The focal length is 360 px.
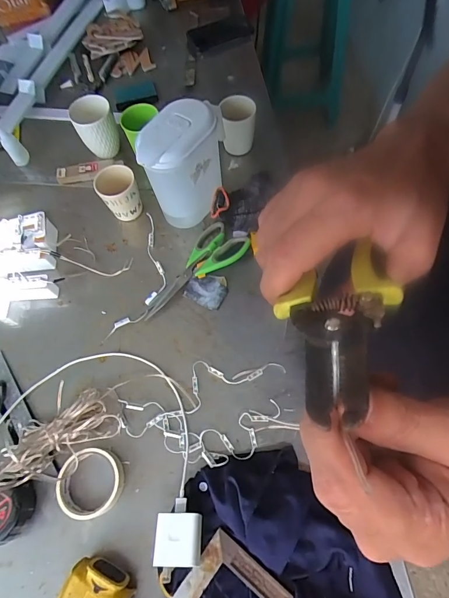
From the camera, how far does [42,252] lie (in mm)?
648

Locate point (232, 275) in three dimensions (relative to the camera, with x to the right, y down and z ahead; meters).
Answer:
(0.015, -0.040, 0.633)

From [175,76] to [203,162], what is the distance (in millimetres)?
438

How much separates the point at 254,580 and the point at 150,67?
1.031 m

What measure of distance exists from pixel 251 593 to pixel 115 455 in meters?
0.252

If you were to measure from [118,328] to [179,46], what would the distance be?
2.421ft

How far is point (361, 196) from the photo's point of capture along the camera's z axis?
183 millimetres

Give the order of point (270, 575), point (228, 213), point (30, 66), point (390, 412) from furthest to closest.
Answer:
point (30, 66) > point (228, 213) > point (270, 575) > point (390, 412)

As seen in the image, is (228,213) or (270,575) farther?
(228,213)

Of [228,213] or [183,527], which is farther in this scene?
[228,213]

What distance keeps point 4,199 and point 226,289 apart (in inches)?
20.53

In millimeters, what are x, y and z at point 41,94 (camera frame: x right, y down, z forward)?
(-451, -504, 889)

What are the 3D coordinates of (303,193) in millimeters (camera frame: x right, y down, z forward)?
(44, -59, 200)

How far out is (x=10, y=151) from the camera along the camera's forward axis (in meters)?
0.786

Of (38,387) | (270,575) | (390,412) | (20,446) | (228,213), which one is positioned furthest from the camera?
(228,213)

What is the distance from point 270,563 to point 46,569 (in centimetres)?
31.3

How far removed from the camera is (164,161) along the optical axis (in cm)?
52.4

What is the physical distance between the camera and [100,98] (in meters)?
0.702

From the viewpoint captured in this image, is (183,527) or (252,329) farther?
(252,329)

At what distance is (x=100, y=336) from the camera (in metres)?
0.615

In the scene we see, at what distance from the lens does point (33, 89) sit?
863 millimetres

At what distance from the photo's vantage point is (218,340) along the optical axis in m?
0.595

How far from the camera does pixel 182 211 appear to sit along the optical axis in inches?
25.23
